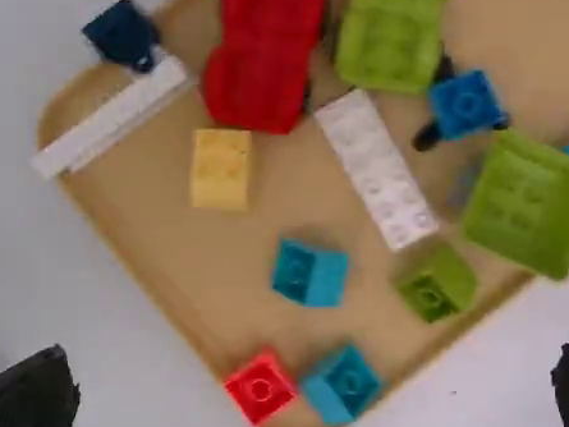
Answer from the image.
From the camera's angle, does the white block at x=111, y=116 head right if it's pushed at the pale yellow block at x=223, y=169? -> yes
After releasing the pale yellow block at x=223, y=169, which way in the camera image should the wrist move to get to the white block at x=111, y=116, right or left? -> left
